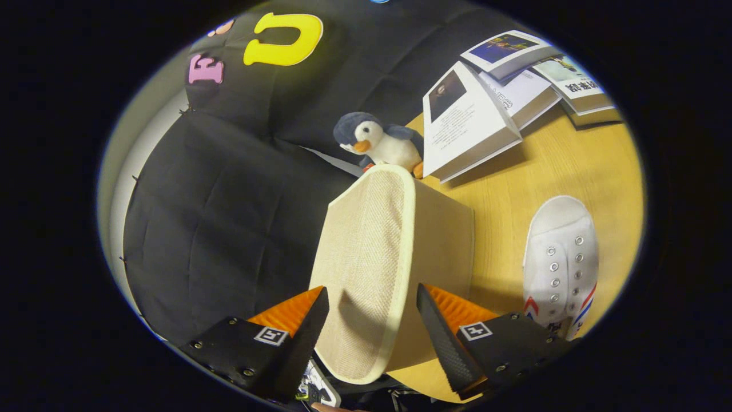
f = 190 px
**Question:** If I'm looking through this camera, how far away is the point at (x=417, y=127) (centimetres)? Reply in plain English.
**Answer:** In camera coordinates, the point at (x=417, y=127) has a depth of 51.2 cm.

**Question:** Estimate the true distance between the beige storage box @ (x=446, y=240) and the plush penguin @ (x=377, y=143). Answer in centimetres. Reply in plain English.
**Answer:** Going straight from the beige storage box @ (x=446, y=240) to the plush penguin @ (x=377, y=143) covers 26.8 cm.

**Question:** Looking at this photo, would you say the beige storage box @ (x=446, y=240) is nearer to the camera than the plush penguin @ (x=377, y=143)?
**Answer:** Yep.

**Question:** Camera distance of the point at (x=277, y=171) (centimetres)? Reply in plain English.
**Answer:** From where the picture was taken, the point at (x=277, y=171) is about 87.3 cm away.

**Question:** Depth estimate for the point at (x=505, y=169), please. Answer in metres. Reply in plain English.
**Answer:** Looking through the camera, the point at (x=505, y=169) is about 0.220 m away.

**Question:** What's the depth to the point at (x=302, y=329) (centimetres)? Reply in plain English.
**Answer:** The range from the camera to the point at (x=302, y=329) is 7.7 cm.

